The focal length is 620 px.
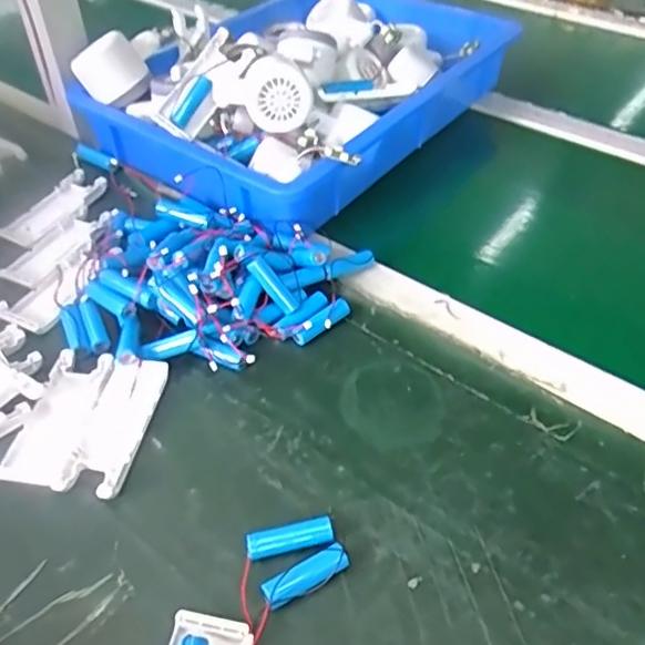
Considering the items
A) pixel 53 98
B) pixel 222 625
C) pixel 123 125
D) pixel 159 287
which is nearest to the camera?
pixel 222 625

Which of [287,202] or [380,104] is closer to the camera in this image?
[287,202]

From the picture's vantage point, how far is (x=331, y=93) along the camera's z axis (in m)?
0.572

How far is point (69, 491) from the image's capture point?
381mm

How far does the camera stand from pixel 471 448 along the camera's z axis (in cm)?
40.9

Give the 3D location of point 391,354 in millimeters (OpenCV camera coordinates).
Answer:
(52, 24, 465)

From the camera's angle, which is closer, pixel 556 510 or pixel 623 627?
pixel 623 627

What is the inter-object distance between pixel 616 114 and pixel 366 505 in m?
1.090

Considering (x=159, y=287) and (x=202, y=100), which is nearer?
(x=159, y=287)

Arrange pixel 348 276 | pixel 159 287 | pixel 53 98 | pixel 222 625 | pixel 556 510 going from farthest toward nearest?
pixel 53 98
pixel 348 276
pixel 159 287
pixel 556 510
pixel 222 625

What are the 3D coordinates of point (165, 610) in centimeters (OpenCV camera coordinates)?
(-8.5, 15.7, 33.7)

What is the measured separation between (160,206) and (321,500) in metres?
0.286

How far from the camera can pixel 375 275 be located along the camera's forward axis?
0.522 m

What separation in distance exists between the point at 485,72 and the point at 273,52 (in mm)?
261

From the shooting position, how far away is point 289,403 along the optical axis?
0.435 m

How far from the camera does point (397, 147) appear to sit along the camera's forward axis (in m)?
0.594

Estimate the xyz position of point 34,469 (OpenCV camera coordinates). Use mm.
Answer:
(-181, 93, 391)

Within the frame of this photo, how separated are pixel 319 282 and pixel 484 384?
15.0cm

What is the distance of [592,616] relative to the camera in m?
0.337

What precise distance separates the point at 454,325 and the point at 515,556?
18.1 cm

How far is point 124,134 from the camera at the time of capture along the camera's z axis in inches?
22.82

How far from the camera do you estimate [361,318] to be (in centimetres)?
48.7

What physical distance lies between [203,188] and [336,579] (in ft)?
1.111
